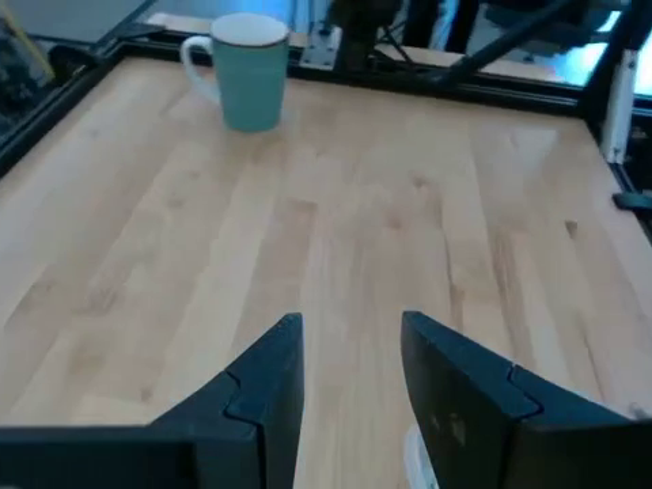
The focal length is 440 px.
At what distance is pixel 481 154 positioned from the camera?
0.591m

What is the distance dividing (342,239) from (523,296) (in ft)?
0.599

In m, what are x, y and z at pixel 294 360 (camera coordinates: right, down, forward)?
(-0.006, 0.022, 0.082)

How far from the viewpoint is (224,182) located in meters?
0.502

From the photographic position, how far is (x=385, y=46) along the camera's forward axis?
31.17 inches

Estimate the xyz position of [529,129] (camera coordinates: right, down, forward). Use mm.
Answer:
(293, -166, 647)

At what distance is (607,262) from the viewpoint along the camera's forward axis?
47.0 centimetres

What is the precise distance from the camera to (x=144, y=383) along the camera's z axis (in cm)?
32.8

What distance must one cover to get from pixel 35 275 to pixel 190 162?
0.692 ft

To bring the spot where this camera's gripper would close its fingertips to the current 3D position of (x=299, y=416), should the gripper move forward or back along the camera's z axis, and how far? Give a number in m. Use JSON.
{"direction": "back", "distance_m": 0.019}

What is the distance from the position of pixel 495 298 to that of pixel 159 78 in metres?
0.559

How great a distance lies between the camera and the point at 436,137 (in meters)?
0.608

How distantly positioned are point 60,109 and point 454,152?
1.704 ft

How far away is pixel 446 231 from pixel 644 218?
0.827ft

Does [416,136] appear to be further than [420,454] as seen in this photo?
Yes

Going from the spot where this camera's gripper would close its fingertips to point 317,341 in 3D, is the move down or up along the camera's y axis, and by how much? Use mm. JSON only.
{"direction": "down", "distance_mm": 61}

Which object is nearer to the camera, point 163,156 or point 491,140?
point 163,156

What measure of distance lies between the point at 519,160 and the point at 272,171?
0.326m

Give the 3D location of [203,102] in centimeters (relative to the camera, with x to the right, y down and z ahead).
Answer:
(-17.5, -20.1, 61.8)

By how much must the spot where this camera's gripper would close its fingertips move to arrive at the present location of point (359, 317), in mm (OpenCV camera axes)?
(23, 44, 282)

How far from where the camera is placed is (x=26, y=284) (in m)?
0.379

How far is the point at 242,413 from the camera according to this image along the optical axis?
0.195ft

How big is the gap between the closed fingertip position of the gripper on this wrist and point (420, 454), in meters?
0.247

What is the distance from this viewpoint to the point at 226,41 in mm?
489

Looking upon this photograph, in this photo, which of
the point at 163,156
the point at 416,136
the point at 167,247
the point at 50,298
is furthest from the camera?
the point at 416,136

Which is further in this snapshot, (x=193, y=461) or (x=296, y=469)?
(x=296, y=469)

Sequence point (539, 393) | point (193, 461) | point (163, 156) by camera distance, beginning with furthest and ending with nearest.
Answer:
point (163, 156)
point (539, 393)
point (193, 461)
